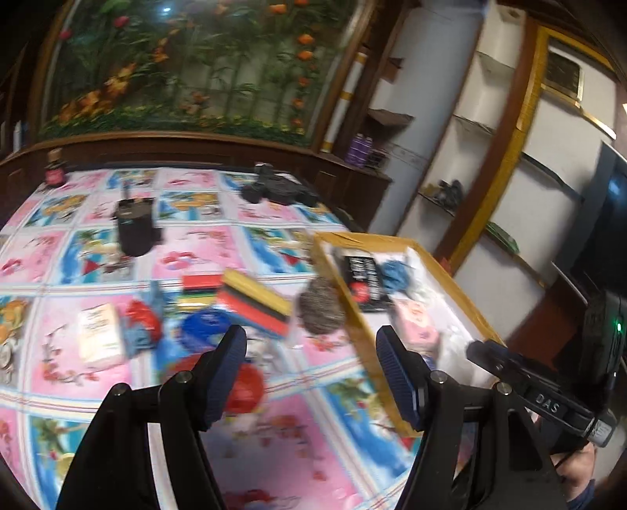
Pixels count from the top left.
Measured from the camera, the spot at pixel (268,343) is 23.6 cm away.
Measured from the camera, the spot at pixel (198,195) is 44.3 cm away.
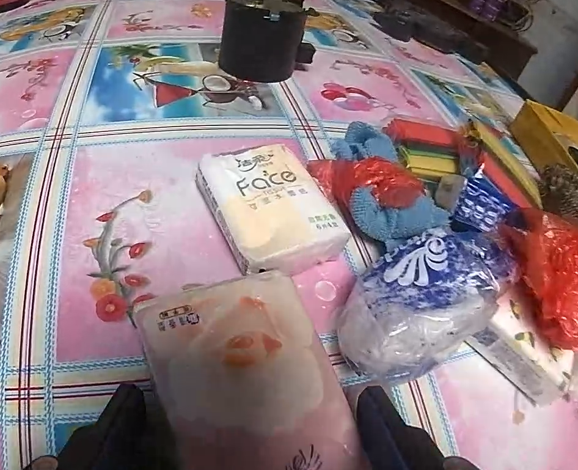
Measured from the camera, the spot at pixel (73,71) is 22.9 cm away.
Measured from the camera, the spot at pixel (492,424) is 13.5 cm away.
